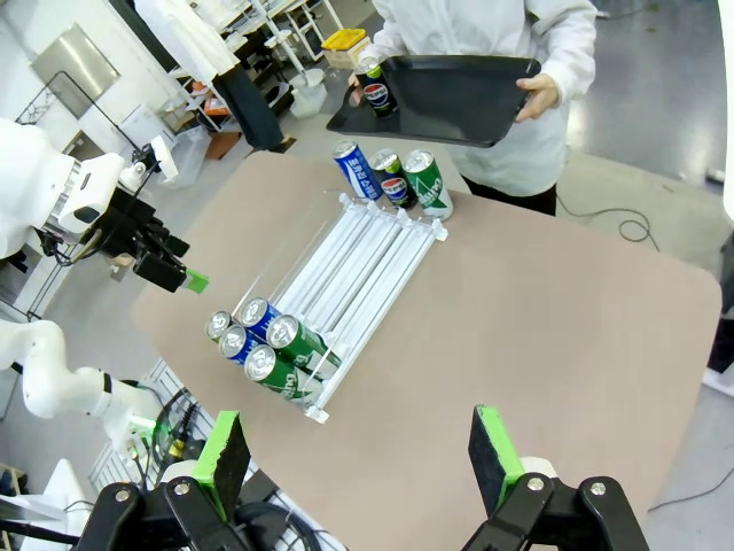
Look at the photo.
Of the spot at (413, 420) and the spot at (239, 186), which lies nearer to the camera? The spot at (413, 420) sits closer.
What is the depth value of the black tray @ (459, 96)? Looks like 61.9 cm.
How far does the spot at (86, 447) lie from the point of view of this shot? Somewhere near 222.5 cm.
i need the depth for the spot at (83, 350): 281.4 cm, roughly.
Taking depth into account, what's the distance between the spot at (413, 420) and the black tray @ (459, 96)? roughly 50.5 cm
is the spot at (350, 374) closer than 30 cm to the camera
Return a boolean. False
